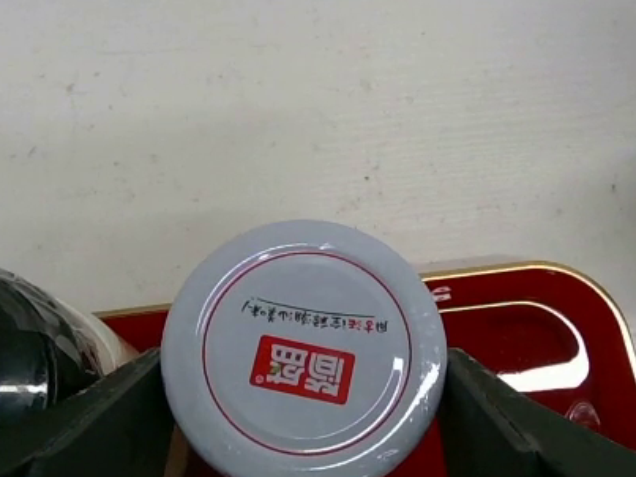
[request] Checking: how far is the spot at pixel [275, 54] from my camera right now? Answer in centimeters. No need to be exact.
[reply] 28 centimeters.
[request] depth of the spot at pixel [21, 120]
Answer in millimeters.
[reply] 266 millimeters.
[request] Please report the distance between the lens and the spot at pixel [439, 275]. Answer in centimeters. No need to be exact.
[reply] 22 centimeters.
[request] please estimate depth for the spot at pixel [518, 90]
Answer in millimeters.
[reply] 275 millimeters.
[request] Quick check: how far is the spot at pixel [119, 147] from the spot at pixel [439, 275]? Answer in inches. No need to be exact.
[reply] 6 inches.
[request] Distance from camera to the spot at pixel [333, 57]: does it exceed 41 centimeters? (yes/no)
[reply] No.
